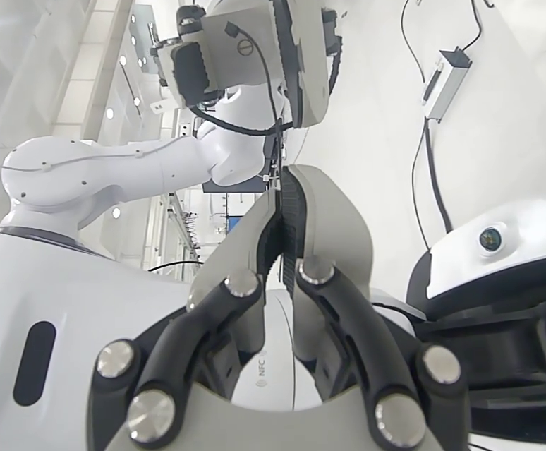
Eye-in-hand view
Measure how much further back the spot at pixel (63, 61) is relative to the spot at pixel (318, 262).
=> 453.7 cm.
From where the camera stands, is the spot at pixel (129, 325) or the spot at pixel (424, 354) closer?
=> The spot at pixel (424, 354).
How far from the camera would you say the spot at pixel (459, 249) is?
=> 79.3 cm.
